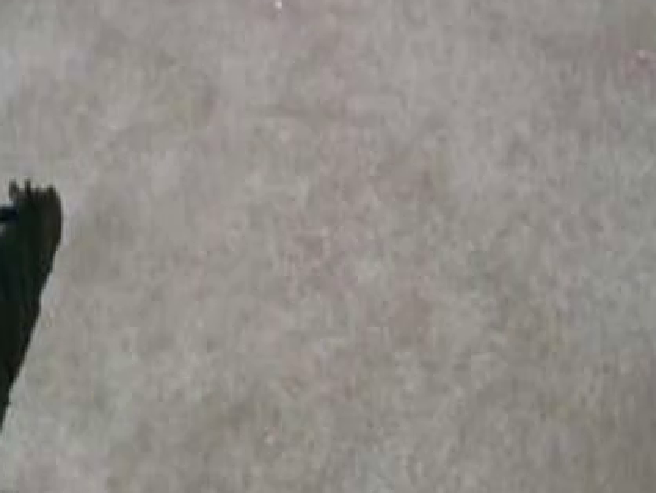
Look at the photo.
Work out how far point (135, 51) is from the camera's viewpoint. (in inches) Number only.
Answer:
25.8
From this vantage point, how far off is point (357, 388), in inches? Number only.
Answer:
17.6
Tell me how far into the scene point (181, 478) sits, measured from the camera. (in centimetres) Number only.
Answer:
43.4
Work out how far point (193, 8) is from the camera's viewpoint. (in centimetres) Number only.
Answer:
67.7
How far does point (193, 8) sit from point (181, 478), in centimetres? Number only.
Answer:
35.6
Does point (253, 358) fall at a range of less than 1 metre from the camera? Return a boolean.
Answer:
true
